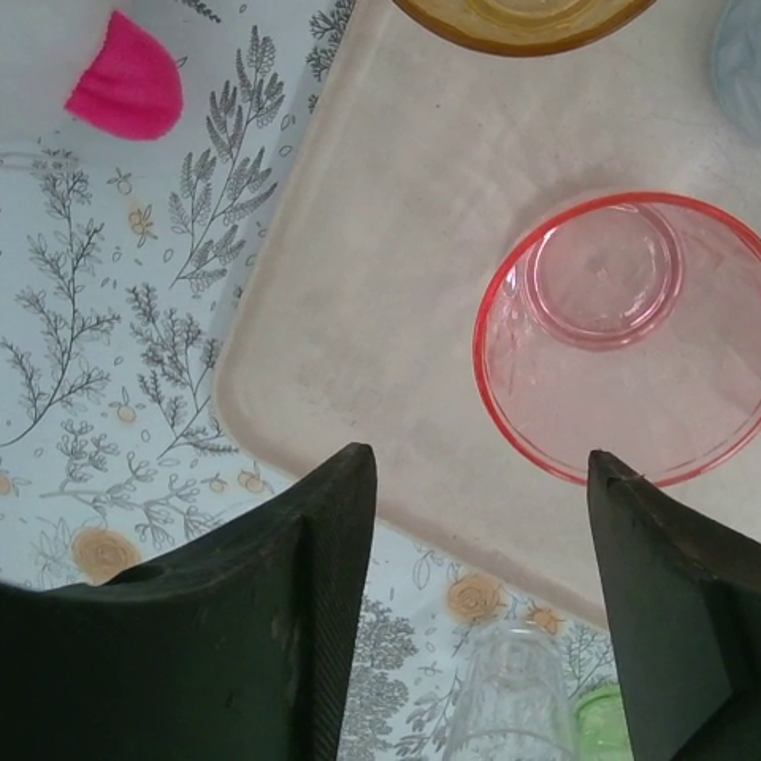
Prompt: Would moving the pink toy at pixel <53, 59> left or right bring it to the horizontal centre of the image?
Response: Right.

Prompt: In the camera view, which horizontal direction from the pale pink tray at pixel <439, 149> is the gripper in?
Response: Right.

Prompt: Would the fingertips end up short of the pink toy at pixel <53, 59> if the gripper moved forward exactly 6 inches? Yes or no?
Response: No.

